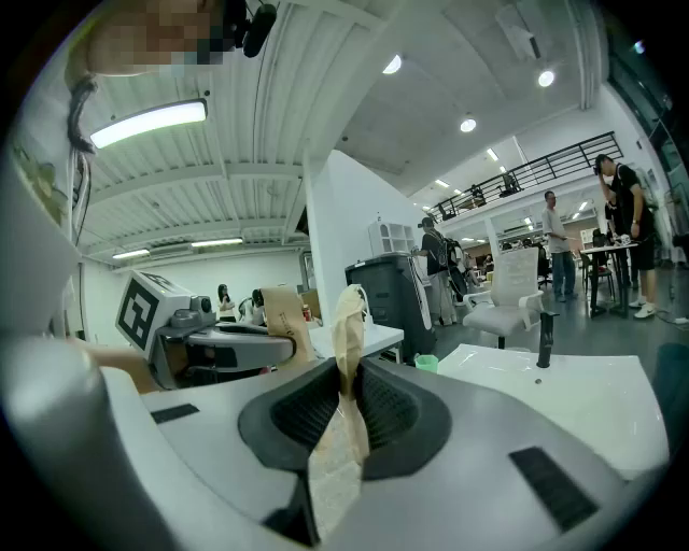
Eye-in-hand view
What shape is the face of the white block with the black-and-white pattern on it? It's roughly square.
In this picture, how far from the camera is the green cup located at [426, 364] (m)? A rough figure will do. ~0.5 m
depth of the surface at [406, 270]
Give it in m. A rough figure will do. ~1.4 m
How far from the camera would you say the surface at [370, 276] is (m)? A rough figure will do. ~1.5 m
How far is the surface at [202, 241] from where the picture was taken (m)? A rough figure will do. ~3.0 m
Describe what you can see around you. I'm in a large white indoor space with a ribbed ceiling, bright lights and an upper level with a black railing. My gripper is in front, with another gripper bearing a black-and-white marker to the left and a white sink with a black faucet to the right. Several people are standing in the background, near an office chair, a large dark bin and some tables.
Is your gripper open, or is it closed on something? It's closed, pinching a crumpled tan item between its black jaws.
